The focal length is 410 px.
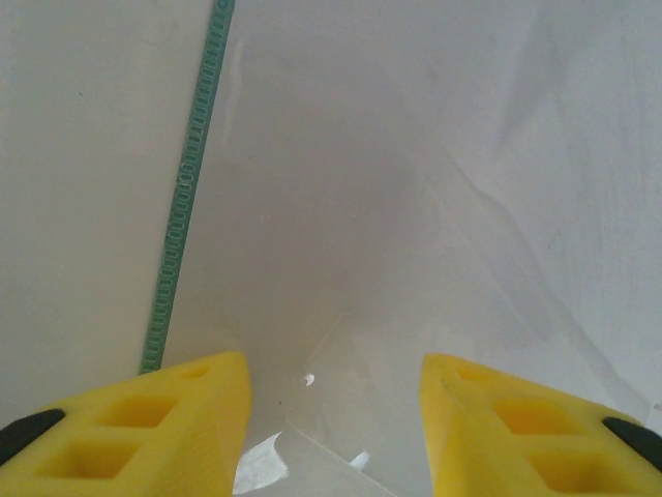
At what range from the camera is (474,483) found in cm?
6.1

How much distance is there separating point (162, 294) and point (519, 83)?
4.61 inches

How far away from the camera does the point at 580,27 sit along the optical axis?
0.132 metres

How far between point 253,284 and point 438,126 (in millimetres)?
65

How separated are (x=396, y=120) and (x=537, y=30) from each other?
0.199 feet

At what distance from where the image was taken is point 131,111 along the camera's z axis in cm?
7.9

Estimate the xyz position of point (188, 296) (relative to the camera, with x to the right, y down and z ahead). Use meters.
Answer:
(-0.030, 0.011, 0.087)

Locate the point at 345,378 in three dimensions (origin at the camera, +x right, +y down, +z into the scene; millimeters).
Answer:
(4, 33, 100)

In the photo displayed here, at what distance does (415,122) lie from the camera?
10.8 centimetres

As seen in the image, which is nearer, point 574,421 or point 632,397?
point 574,421

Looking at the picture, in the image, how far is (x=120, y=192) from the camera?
80 mm

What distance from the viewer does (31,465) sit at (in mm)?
52

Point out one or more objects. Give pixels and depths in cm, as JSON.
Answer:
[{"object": "thin green toothed strip", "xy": [191, 176], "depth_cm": 8.5}, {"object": "white sheet", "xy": [341, 207], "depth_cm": 10.1}]

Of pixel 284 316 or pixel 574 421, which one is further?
pixel 284 316

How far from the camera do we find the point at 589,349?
14.9 centimetres

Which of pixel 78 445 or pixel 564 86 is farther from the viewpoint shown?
pixel 564 86

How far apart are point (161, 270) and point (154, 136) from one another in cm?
2.8

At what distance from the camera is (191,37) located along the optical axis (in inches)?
3.26
